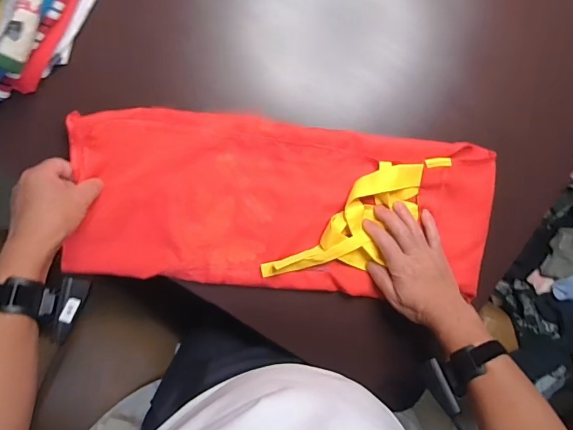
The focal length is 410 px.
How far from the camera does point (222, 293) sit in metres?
0.601

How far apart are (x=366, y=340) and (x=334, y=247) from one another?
162 millimetres

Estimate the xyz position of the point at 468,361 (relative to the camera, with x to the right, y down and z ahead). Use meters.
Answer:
(0.217, 0.175, 0.491)

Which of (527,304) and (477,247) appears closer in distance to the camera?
(477,247)

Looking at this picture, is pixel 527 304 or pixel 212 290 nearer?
pixel 212 290

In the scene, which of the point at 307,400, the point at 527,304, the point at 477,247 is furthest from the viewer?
the point at 527,304

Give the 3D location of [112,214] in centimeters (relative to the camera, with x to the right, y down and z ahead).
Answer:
(-23.4, -0.1, 56.4)

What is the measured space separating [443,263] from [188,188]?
0.368m

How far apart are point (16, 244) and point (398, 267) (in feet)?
1.499

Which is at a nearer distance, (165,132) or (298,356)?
(165,132)

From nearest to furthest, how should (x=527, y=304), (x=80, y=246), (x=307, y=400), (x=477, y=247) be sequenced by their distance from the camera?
(x=307, y=400)
(x=80, y=246)
(x=477, y=247)
(x=527, y=304)

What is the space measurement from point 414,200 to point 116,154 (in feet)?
1.394

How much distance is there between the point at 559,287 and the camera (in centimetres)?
83.8

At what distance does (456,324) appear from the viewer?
51.8 centimetres

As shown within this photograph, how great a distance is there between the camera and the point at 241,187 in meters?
0.583

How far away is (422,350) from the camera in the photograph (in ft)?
2.026

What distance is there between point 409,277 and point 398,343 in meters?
0.130

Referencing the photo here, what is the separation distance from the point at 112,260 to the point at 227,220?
16.1cm

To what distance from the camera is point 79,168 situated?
542mm

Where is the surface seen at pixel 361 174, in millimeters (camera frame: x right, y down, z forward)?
(107, -58, 587)

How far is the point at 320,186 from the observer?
0.585 meters

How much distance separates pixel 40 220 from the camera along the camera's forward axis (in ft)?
1.522

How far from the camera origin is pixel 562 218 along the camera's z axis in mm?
856
